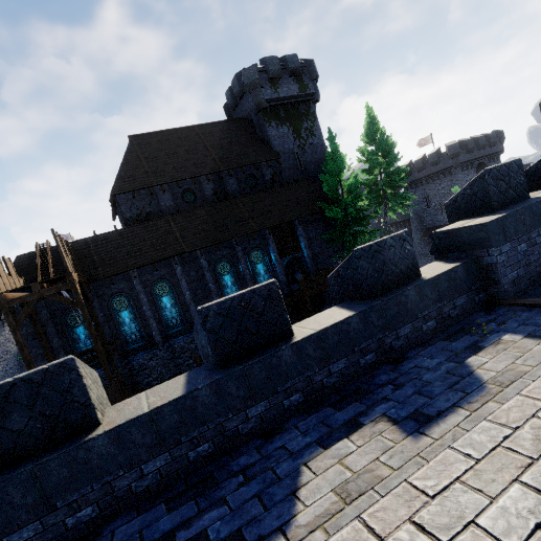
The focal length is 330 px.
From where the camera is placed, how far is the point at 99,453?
395cm

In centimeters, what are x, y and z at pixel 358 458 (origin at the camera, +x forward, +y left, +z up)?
(369, -99, -213)

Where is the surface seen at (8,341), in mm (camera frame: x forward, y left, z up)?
(51312, 40858, -11136)

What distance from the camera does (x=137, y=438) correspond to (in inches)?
163

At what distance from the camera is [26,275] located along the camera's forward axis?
21.8 meters

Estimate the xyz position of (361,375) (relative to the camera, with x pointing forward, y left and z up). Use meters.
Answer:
(5.57, -1.53, -1.76)

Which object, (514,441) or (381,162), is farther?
(381,162)

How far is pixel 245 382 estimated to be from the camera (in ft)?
15.6

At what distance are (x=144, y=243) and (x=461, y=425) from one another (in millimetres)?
24370

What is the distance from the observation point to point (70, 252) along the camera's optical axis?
1960cm

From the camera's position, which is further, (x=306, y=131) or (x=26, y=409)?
(x=306, y=131)

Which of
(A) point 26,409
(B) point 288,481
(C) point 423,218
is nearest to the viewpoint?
(B) point 288,481

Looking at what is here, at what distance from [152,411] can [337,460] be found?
237 cm

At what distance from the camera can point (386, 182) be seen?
29328 millimetres

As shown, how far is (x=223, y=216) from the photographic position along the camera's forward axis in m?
27.7

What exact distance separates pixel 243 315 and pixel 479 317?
462 centimetres

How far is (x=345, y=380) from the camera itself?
544 cm

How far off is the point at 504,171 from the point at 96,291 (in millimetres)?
23336

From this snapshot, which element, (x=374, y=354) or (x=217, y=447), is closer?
(x=217, y=447)

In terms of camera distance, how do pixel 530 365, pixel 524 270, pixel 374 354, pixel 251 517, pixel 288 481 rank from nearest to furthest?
1. pixel 251 517
2. pixel 288 481
3. pixel 530 365
4. pixel 374 354
5. pixel 524 270

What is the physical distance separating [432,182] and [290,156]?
2906 centimetres

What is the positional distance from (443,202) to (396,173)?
85.3ft

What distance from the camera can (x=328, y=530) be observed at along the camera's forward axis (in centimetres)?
292
